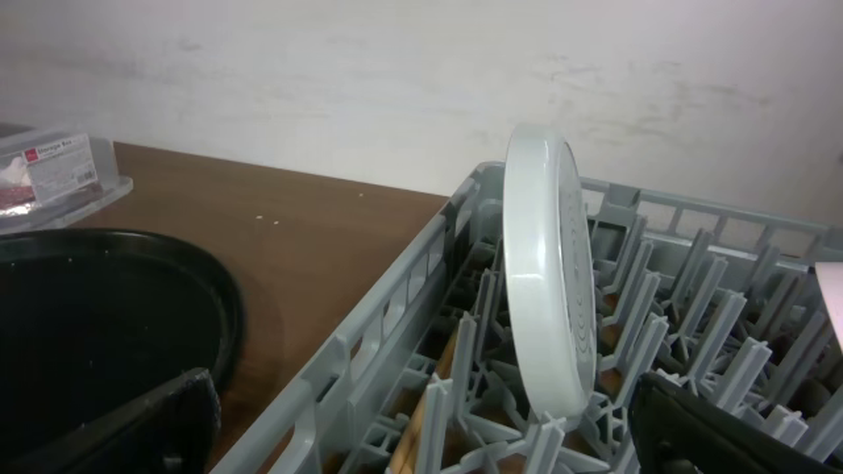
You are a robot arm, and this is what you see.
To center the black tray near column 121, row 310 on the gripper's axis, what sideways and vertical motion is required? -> 25.7 cm to the left, 13.9 cm down
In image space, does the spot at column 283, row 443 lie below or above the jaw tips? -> below
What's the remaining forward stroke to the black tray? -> 23.3 cm
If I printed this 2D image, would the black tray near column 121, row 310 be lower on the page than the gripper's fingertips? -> no
